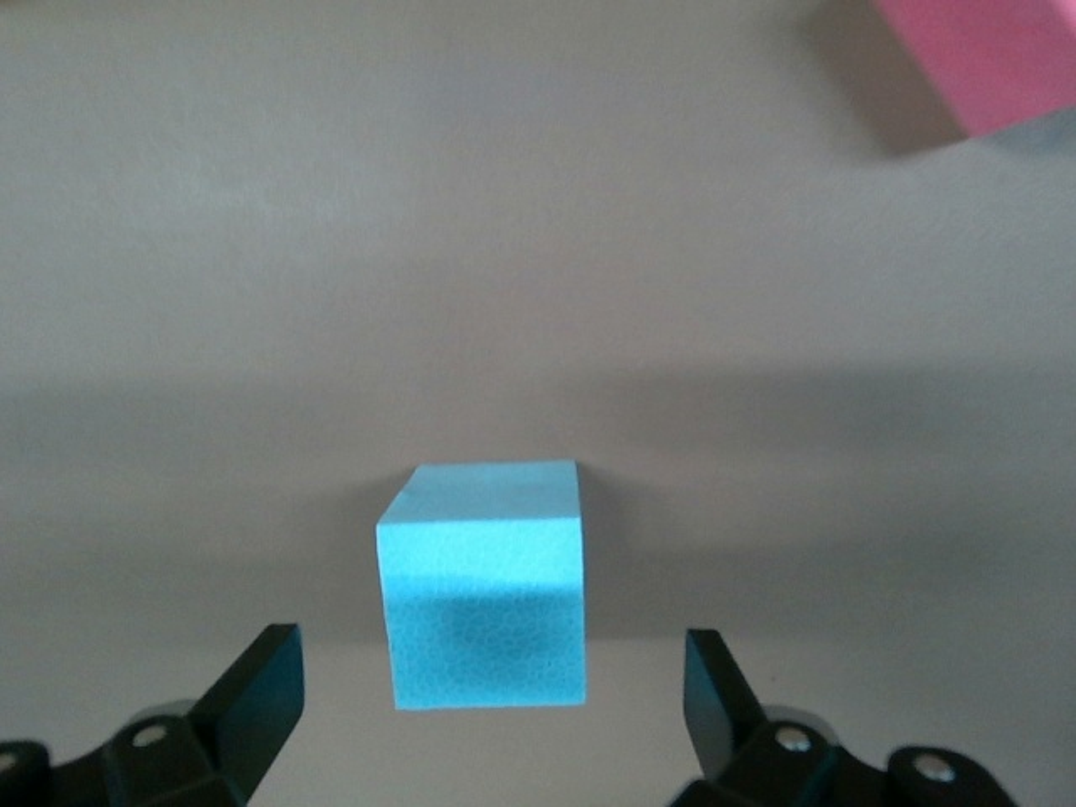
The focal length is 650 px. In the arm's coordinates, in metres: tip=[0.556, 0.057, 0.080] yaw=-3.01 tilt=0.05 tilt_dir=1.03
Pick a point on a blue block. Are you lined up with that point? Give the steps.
Blue block: pixel (479, 542)
Spot straight below the gripper: (506, 603)
Error right in the image: about -0.007 m
Error up in the image: about 0.018 m
Image right, in the arm's axes = (cos(yaw), sin(yaw)) = (cos(-3.01), sin(-3.01)) = (-0.991, -0.131)
Image up, in the arm's axes = (-sin(yaw), cos(yaw)) = (0.131, -0.991)
Move = error right * image right + error up * image up = -0.007 * (-0.991, -0.131) + 0.018 * (0.131, -0.991) = (0.009, -0.017) m
Target = tip + move = (0.556, 0.057) + (0.009, -0.017) = (0.565, 0.040) m
Distance to move = sqrt(0.009^2 + (-0.017)^2) = 0.019 m
Lined up (within 0.02 m)? 0.019 < 0.02, so yes
